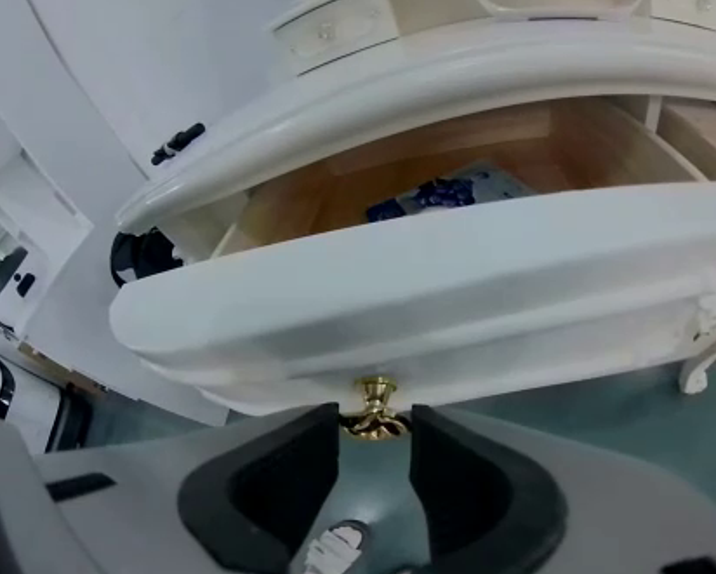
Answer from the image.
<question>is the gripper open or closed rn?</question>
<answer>partly open, around the knob</answer>
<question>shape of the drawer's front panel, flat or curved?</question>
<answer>curved, bowed outward</answer>
<question>The gold knob @ <376, 407> and the spot at <417, 72>: distance (centimetres)? No need to be exact. Tell me briefly.</question>
<answer>roughly 15 centimeters</answer>
<question>which is deeper the spot at <483, 167> or the gold knob @ <376, 407>
Tell me briefly.</question>
<answer>The spot at <483, 167>, by depth.</answer>
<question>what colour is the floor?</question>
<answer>bluish green</answer>
